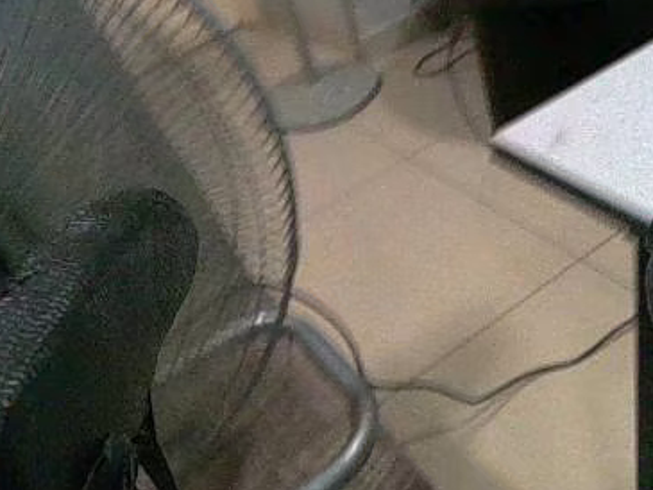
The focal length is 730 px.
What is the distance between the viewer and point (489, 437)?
939 mm

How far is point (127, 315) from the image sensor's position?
81 millimetres

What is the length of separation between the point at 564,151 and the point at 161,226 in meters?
0.33

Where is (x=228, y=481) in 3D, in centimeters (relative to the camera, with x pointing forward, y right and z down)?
(54.6, -7.0, 17.0)

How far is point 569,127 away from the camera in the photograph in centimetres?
39.8

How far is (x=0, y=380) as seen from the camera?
0.06m

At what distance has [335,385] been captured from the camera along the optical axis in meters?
0.59

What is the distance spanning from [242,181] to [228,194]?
0.037ft

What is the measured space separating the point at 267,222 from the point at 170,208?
1.144 feet

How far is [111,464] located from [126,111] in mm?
322

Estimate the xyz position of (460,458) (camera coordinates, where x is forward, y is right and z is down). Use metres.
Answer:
(0.935, 0.169, 0.267)

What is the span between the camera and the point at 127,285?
81mm

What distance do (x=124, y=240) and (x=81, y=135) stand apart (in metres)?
0.31

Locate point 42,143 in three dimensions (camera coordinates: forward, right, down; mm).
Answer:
(361, -140, -50)

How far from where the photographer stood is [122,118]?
14.76 inches

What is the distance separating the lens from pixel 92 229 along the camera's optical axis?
0.08m

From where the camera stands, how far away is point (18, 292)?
0.07 metres
